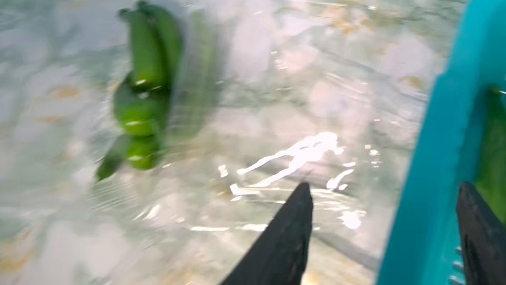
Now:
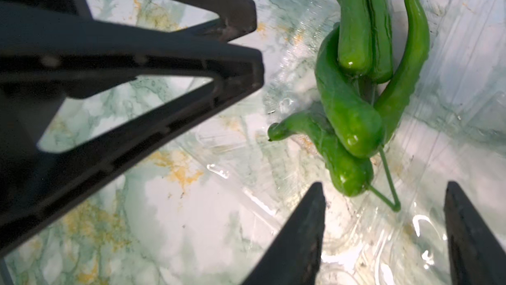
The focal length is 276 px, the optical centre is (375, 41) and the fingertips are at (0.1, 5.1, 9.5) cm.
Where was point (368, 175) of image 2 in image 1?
[157, 145]
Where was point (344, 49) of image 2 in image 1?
[134, 74]
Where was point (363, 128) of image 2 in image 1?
[136, 112]
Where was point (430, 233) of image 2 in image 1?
[249, 180]
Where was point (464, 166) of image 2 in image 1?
[264, 123]
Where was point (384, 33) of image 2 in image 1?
[174, 52]
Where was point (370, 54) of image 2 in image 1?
[161, 70]
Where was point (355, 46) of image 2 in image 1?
[142, 68]
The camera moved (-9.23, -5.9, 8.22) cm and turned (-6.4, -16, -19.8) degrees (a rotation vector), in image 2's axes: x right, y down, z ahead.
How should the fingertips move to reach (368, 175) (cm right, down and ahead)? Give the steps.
Same point in image 1: (157, 145)
Lens distortion: small
Without the rotation = (157, 145) rotated by (6.4, 16, 19.8) degrees = (251, 45)
Shift in y = 45 - 175 = -130 px
Pixels from centre = 45 - 41 = 4 px
Depth = (focal length * move down - pixels from centre * move ahead) / shift = (276 * (-5.9) - 4 * 8.22) / (-130) = (-1628.4 - 32.88) / (-130) = -1661.28 / (-130) = 12.8 cm
Right of the camera ≈ -0.3 cm
Down from the camera ≈ 5.8 cm
From the fingertips = (right, down, depth) - fingertips = (-0.3, 5.8, 12.8) - (0.1, 5.1, 9.5) = (-0.4, 0.7, 3.3) cm
Would closing now pinch that exact spot? no
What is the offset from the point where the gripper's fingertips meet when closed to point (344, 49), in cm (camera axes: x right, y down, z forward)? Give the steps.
Same point in image 1: (134, 74)
Lens distortion: small
Without the rotation = (134, 74) rotated by (6.4, 16, 19.8) degrees = (251, -18)
Shift in x = 251 - 344 = -93 px
Pixels from centre = 251 - 375 = -124 px
Depth = (focal length * move right - pixels from centre * move ahead) / shift = (276 * (-9.23) - (-124) * 8.22) / (-93) = (-2547.48 - (-1019.28)) / (-93) = -1528.2 / (-93) = 16.4 cm
Right of the camera = (x - centre x) * depth / focal length = (344 - 375) * 16.4 / 276 = -1.8 cm
Down from the camera = (y - centre y) * depth / focal length = (49 - 41) * 16.4 / 276 = 0.5 cm
From the fingertips = (right, down, depth) - fingertips = (-1.8, 0.5, 16.4) - (0.1, 5.1, 9.5) = (-1.9, -4.6, 6.9) cm
Would closing now pinch that exact spot? no
